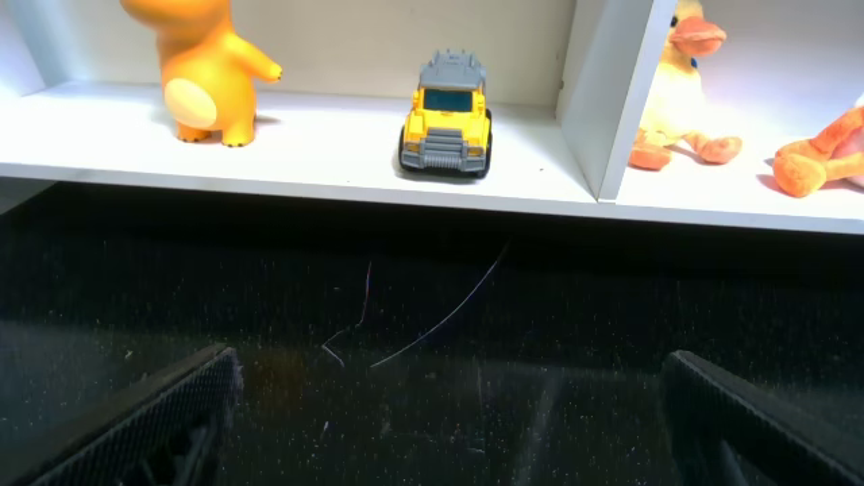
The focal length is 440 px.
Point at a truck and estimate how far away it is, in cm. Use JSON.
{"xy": [448, 119], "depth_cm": 28.3}
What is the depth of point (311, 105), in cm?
42.2
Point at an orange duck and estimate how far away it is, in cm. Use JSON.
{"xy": [204, 68], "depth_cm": 30.9}
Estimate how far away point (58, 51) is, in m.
0.440
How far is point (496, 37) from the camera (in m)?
0.406
